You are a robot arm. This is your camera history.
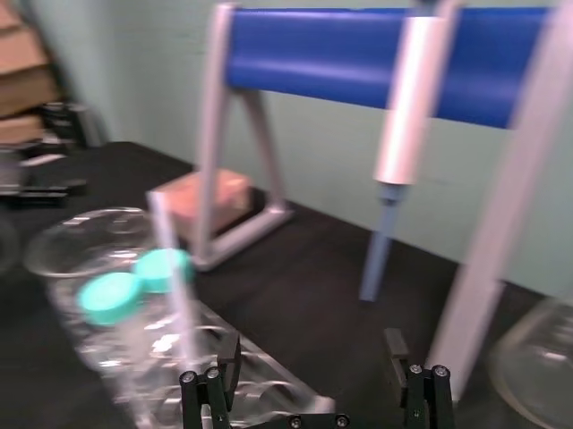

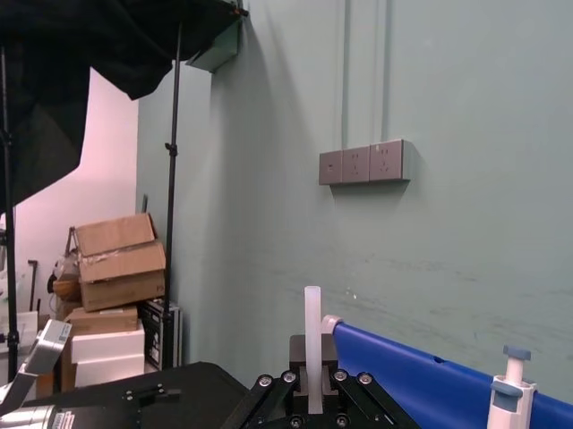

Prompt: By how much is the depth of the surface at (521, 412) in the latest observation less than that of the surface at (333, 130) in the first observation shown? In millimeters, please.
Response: 527 mm

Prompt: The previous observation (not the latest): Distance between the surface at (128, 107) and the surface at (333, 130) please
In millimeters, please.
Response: 935 mm

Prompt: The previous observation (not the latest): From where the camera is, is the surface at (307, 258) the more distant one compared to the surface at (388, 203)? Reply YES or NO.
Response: YES

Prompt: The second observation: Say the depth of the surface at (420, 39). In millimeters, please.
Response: 760 mm

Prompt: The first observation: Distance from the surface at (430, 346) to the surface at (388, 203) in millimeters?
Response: 162 mm

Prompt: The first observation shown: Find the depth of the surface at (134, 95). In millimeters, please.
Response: 1266 mm

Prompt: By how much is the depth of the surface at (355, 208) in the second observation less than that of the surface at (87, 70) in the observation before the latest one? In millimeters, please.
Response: 528 mm

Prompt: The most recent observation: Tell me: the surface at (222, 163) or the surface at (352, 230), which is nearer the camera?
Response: the surface at (352, 230)

